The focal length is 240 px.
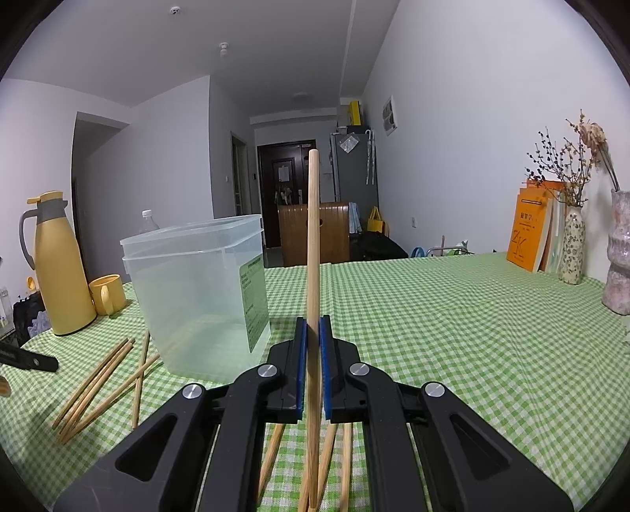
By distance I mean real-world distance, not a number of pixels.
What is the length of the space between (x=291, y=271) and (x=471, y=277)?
473 mm

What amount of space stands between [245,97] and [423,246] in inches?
137.35

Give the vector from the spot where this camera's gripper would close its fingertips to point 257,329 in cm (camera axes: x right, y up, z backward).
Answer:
(-7.0, -4.8, -15.6)

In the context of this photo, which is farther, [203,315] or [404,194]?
[404,194]

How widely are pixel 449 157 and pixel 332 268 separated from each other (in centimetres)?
106.8

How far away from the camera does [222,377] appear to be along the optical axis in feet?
0.810

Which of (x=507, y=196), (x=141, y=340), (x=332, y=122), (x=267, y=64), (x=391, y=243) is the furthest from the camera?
(x=332, y=122)

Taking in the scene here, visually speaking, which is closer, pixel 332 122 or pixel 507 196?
pixel 507 196

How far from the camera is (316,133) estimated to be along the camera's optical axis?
4.441 m

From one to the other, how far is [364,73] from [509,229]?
2.854 m

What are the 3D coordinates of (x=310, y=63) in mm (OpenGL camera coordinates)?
(-43, 2492, -2307)

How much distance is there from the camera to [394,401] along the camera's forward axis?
6.3 centimetres

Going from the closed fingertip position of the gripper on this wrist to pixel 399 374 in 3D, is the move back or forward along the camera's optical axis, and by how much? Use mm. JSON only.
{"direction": "forward", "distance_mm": 113}

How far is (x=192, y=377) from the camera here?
0.825 ft

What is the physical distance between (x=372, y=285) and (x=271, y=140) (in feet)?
15.773

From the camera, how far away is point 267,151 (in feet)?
14.929

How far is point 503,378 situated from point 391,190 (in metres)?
2.483

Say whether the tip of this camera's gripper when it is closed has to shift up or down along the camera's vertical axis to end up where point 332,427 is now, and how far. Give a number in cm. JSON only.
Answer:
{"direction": "down", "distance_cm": 11.2}

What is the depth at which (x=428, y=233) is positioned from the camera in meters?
1.614

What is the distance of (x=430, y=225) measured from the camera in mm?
1552

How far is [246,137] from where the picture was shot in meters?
3.936

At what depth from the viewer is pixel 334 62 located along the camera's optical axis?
230.2 centimetres

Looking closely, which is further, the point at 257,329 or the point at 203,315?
the point at 257,329

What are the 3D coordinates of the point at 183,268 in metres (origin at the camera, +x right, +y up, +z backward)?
(-0.125, -0.007, -0.210)

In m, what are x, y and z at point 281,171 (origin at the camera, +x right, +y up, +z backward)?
(-0.642, 1.805, -4.666)

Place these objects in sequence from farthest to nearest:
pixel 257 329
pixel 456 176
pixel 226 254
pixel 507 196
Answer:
1. pixel 456 176
2. pixel 507 196
3. pixel 257 329
4. pixel 226 254

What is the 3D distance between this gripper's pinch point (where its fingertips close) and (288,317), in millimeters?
288
